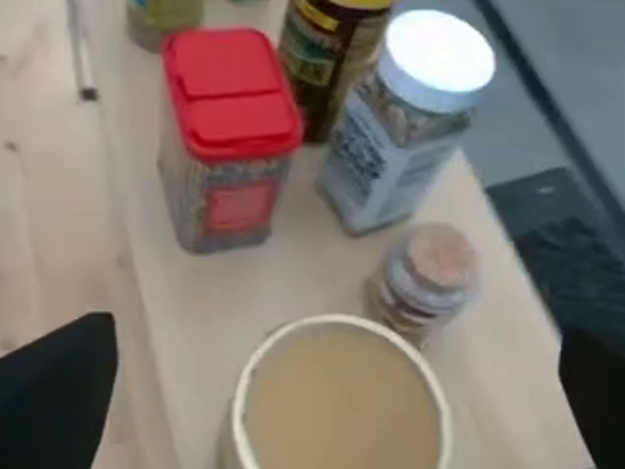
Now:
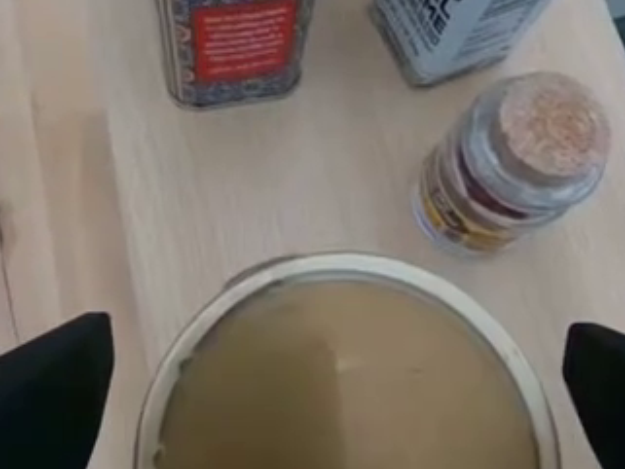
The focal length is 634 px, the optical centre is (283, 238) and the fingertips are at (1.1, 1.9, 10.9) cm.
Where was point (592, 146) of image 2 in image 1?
[470, 266]
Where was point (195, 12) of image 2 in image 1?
[211, 190]
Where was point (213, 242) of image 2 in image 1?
[217, 350]
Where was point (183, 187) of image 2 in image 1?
[192, 310]
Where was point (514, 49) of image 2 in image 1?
[417, 209]
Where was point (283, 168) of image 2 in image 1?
[262, 294]
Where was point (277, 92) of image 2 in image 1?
[255, 241]
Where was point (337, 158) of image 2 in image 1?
[300, 286]
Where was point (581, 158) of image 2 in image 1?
[464, 273]
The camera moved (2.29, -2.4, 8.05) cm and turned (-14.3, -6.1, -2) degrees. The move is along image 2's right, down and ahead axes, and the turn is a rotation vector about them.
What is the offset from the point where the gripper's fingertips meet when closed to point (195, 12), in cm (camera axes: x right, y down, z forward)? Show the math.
In image 1: (211, 190)
Lens distortion: small
With the camera's turn undone = (211, 190) rotated by (14.3, 6.1, 2) degrees = (282, 24)
Disparity in x = 282 - 195 = 87 px
Pixels from centre = 282 - 283 = -1 px
Depth = (focal length · move right - pixels from centre · move ahead) / disparity = (634 · 2.29 - (-1) · 8.05) / 87 = (1451.86 - (-8.05)) / 87 = 1459.91 / 87 = 16.8 cm
Right of the camera = (x - centre x) · depth / focal length = (195 - 283) · 16.8 / 634 = -2.3 cm
Down from the camera = (y - centre y) · depth / focal length = (12 - 238) · 16.8 / 634 = -6.0 cm
From the fingertips = (right, down, depth) - fingertips = (-2.3, -6.0, 16.8) - (1.1, 1.9, 10.9) = (-3.4, -7.9, 5.9) cm
Between the fingers? no
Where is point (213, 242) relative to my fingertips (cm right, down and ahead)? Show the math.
In image 1: (217, 350)
Lens distortion: small
With the camera's turn undone = (217, 350) rotated by (14.3, 6.1, 2) degrees = (284, 189)
Disparity in x = 284 - 213 = 71 px
Pixels from centre = 284 - 283 = 1 px
Depth = (focal length · move right - pixels from centre · move ahead) / disparity = (634 · 2.29 - 1 · 8.05) / 71 = (1451.86 - 8.05) / 71 = 1443.81 / 71 = 20.3 cm
Right of the camera = (x - centre x) · depth / focal length = (213 - 283) · 20.3 / 634 = -2.2 cm
Down from the camera = (y - centre y) · depth / focal length = (242 - 238) · 20.3 / 634 = 0.1 cm
From the fingertips = (right, down, depth) - fingertips = (-2.2, 0.1, 20.3) - (1.1, 1.9, 10.9) = (-3.3, -1.8, 9.4) cm
Between the fingers? no
